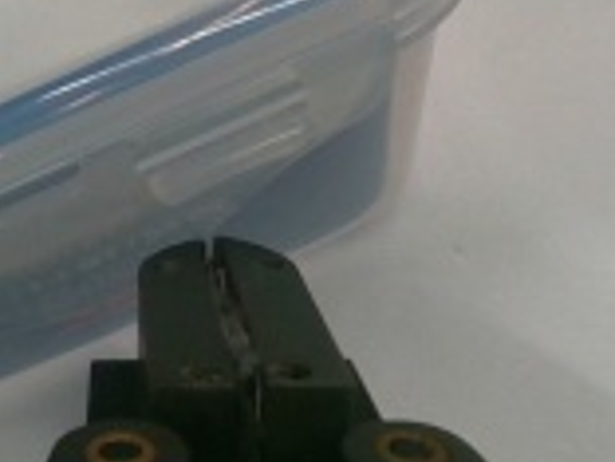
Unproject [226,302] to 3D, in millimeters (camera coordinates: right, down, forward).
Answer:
(-10, 8, 98)

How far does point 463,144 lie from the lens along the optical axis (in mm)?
162

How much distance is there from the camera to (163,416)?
0.256ft

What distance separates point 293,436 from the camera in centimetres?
7.9

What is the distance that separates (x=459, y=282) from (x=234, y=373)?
0.253 feet

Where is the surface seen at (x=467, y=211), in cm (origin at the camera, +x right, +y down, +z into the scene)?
(2.7, -0.3, 15.7)

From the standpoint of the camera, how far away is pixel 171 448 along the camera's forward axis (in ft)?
0.232

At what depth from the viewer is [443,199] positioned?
0.519 feet

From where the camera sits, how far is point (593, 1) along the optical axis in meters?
0.174

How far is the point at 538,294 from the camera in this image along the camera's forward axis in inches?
5.91

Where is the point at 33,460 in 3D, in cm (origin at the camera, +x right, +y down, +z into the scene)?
(-4.8, 4.0, 14.3)

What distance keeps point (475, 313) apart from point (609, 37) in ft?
0.194

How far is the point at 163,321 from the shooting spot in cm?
9.0

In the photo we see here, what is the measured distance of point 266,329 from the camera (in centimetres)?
8.9
